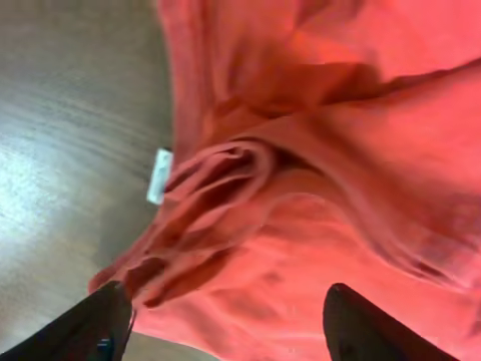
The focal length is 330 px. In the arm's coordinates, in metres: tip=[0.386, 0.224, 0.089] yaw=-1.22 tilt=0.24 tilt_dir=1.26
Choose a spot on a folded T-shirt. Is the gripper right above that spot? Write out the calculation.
Folded T-shirt: pixel (389, 150)
Going straight down, the gripper lands at: (249, 223)
Gap right in the picture: about 0.060 m
Gap up in the picture: about 0.032 m
Picture right, in the arm's axes = (cos(yaw), sin(yaw)) = (cos(-1.22), sin(-1.22)) = (0.344, -0.939)
Picture up, in the arm's axes = (-sin(yaw), cos(yaw)) = (0.939, 0.344)
Move = gap right * picture right + gap up * picture up = 0.060 * (0.344, -0.939) + 0.032 * (0.939, 0.344) = (0.051, -0.045) m
Target = tip + move = (0.386, 0.224) + (0.051, -0.045) = (0.437, 0.179) m
Distance to move = sqrt(0.051^2 + (-0.045)^2) = 0.068 m
Lined up (within 0.02 m)? 0.068 >= 0.02, so no
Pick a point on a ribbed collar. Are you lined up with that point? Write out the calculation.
Ribbed collar: pixel (228, 171)
Going straight down, the gripper lands at: (249, 223)
Gap right in the picture: about -0.010 m
Gap up in the picture: about 0.023 m
Picture right, in the arm's axes = (cos(yaw), sin(yaw)) = (cos(-1.22), sin(-1.22)) = (0.344, -0.939)
Picture up, in the arm's axes = (-sin(yaw), cos(yaw)) = (0.939, 0.344)
Move = gap right * picture right + gap up * picture up = -0.010 * (0.344, -0.939) + 0.023 * (0.939, 0.344) = (0.018, 0.017) m
Target = tip + move = (0.386, 0.224) + (0.018, 0.017) = (0.404, 0.241) m
Distance to move = sqrt(0.018^2 + 0.017^2) = 0.025 m
Lined up (within 0.02 m)? 0.025 >= 0.02, so no
